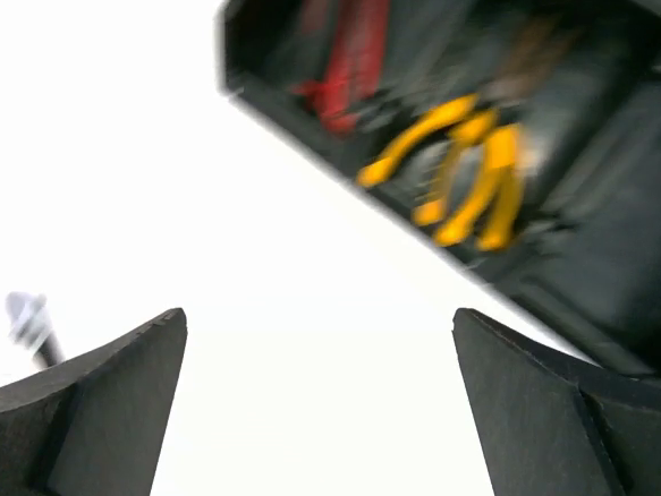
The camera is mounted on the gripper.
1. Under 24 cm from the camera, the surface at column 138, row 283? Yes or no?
No
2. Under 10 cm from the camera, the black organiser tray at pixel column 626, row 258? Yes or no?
No
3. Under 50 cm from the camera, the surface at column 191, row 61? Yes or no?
Yes
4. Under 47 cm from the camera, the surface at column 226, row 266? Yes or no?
Yes
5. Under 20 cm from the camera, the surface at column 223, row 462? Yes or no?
No
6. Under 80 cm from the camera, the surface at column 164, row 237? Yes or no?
Yes
